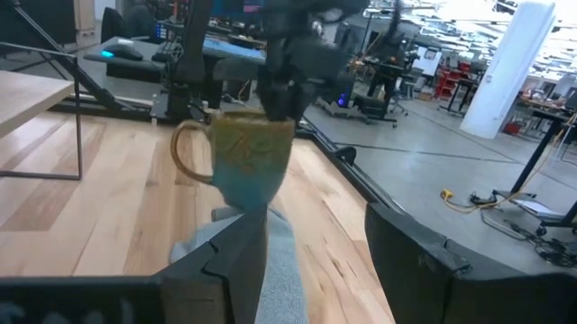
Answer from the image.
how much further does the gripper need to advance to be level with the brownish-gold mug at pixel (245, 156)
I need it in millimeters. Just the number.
219
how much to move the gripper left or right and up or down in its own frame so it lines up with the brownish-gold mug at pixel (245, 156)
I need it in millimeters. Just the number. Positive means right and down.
[-60, 54]
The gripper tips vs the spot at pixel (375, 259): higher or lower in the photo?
higher
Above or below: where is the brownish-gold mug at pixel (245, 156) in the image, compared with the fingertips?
above
